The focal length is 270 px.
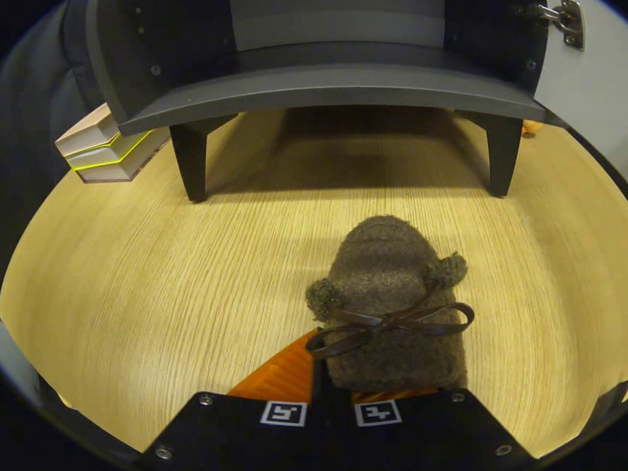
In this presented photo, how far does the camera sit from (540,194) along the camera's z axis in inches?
8.49

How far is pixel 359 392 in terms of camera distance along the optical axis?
8.2cm

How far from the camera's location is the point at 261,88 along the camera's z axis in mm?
139

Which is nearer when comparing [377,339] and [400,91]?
[377,339]

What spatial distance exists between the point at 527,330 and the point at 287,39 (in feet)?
1.61

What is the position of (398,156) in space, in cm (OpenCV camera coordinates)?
(8.8, -9.6, 25.9)

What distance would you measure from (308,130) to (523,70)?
26.3cm

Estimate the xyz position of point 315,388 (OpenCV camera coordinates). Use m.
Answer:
(0.000, 0.065, 0.083)

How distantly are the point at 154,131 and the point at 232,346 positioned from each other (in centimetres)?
35.1

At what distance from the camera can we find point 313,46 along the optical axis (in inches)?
10.20

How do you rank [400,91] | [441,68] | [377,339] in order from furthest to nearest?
1. [441,68]
2. [400,91]
3. [377,339]

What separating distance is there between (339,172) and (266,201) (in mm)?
78

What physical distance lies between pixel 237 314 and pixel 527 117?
0.848 ft

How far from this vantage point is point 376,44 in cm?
26.4

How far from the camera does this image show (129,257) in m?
0.21

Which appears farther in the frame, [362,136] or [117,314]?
[362,136]

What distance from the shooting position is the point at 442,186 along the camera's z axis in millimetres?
227

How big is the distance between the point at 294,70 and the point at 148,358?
0.883 ft

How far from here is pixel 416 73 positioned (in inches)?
5.88

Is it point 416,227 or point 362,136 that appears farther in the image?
point 362,136

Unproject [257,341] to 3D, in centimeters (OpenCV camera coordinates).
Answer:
(-3.7, 7.8, 15.6)

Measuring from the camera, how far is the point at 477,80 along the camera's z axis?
145mm

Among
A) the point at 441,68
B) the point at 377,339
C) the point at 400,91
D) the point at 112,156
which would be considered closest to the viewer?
the point at 377,339
